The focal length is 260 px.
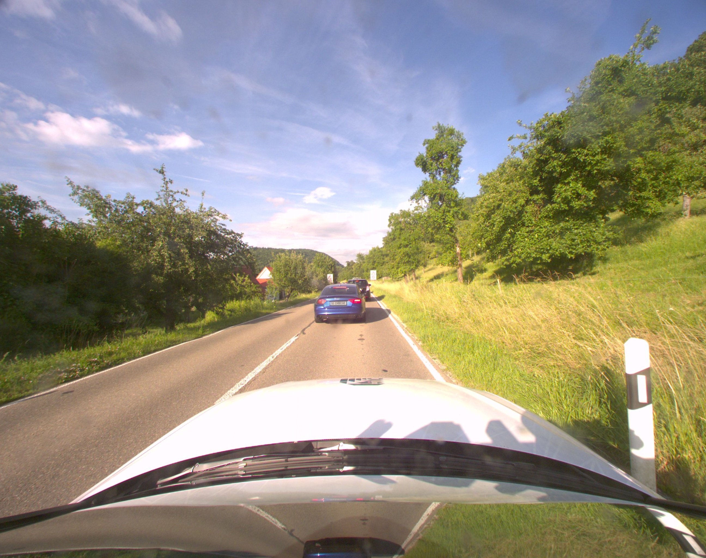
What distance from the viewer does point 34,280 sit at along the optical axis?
6.39 meters

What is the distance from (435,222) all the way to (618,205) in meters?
7.79

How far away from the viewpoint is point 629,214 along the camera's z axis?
10.3 meters

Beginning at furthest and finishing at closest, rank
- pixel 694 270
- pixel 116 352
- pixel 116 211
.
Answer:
1. pixel 116 211
2. pixel 694 270
3. pixel 116 352

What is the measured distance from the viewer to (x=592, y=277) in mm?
9847

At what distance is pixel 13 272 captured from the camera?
596 centimetres

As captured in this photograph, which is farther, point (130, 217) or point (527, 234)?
point (130, 217)

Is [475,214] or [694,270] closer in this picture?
[694,270]

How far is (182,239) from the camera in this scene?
1241 cm

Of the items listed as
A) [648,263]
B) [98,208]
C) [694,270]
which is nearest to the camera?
[694,270]

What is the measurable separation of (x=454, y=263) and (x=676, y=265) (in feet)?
28.9

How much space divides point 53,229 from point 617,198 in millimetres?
19325

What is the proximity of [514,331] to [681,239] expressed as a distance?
10.6 m

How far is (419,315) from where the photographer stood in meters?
9.75

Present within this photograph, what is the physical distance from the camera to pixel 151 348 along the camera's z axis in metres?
6.26

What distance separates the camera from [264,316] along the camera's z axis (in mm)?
12869

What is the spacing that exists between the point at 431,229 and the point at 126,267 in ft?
50.5

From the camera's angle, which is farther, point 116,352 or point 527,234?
point 527,234

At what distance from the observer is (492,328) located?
231 inches

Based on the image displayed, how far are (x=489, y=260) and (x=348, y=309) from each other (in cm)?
814

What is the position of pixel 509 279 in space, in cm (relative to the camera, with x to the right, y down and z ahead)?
(824, 14, 1434)

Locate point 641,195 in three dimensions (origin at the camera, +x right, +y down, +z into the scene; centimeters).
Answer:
(1004, -285, 934)

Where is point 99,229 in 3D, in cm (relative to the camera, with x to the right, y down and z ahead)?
(-1002, -185, 1025)
